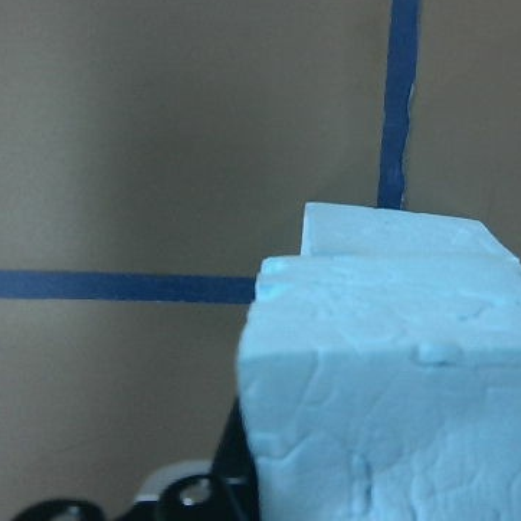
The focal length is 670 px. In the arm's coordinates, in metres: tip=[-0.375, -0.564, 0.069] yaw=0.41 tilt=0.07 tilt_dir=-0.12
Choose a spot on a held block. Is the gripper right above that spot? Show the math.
Held block: at (406, 393)
Where the gripper would land: (396, 417)
Offset right in the picture ≈ -0.002 m
Offset up in the picture ≈ 0.023 m
Picture right, in the arm's axes = (cos(yaw), sin(yaw)) = (cos(0.41), sin(0.41)) = (0.917, 0.399)
Picture up, in the arm's axes = (-sin(yaw), cos(yaw)) = (-0.399, 0.917)
Move = offset right · picture right + offset up · picture up = -0.002 · (0.917, 0.399) + 0.023 · (-0.399, 0.917) = (-0.011, 0.020) m
Goal = tip + move = (-0.375, -0.564) + (-0.011, 0.020) = (-0.386, -0.544) m
Length of the move = √((-0.011)² + 0.020²) = 0.023 m
Lined up (within 0.02 m)? 0.023 ≥ 0.02, so no
